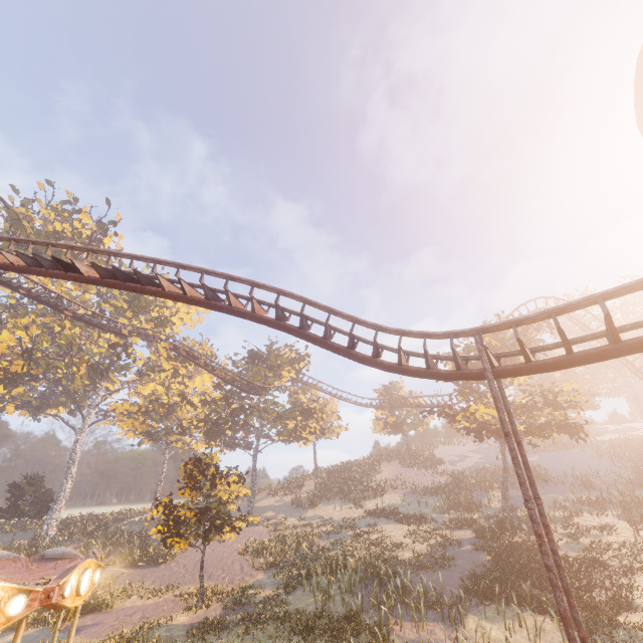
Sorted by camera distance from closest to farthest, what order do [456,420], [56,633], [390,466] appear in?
[56,633] < [456,420] < [390,466]

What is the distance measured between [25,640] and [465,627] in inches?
736

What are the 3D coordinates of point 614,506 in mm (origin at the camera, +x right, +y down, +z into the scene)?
(22645, 14333, 24859)

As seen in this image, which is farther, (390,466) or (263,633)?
(390,466)

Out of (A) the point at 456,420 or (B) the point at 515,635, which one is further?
(A) the point at 456,420

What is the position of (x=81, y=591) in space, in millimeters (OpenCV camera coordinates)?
(-4271, 4808, 5730)

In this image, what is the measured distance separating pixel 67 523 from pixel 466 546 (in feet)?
148

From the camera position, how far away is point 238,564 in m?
22.5

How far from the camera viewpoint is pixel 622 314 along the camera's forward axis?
53.4 meters

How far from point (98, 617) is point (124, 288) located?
1720 centimetres

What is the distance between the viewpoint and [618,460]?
3459cm

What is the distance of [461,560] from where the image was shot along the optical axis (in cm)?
1944

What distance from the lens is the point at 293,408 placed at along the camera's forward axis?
117 ft

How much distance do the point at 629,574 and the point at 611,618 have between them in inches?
220

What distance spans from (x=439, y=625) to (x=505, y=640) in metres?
2.51

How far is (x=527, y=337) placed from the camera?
2547 cm

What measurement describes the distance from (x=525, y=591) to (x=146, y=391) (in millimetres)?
38606

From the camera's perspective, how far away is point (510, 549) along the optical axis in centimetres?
2027

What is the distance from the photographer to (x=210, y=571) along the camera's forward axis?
71.9 feet

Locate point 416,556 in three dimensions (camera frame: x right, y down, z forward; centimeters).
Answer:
(598, 1479, 2027)

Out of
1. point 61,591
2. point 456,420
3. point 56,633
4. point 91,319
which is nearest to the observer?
point 61,591

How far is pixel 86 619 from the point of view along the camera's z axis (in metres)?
16.1
